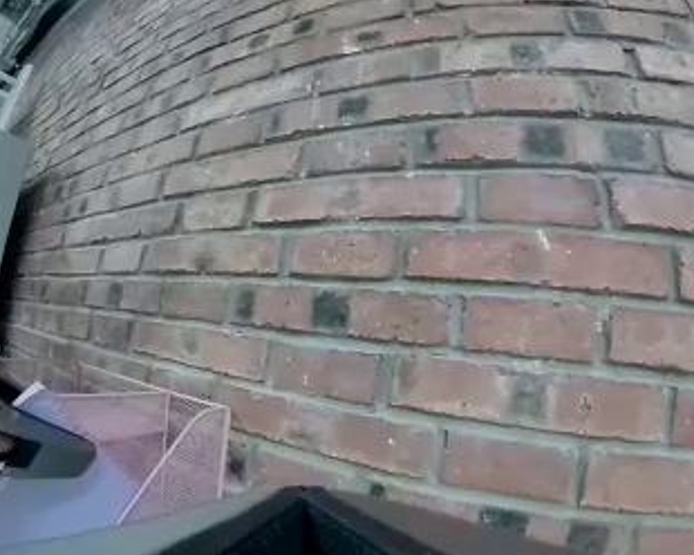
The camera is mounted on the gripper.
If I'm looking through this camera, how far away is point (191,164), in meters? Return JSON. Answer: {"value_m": 0.453}
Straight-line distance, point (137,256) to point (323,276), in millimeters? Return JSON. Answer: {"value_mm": 308}
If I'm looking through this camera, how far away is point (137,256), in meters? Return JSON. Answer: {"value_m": 0.450}
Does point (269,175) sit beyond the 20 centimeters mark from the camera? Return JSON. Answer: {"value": true}
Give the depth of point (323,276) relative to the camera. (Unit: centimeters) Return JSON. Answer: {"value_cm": 34.1}
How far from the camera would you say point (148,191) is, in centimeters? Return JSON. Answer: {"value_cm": 47.7}
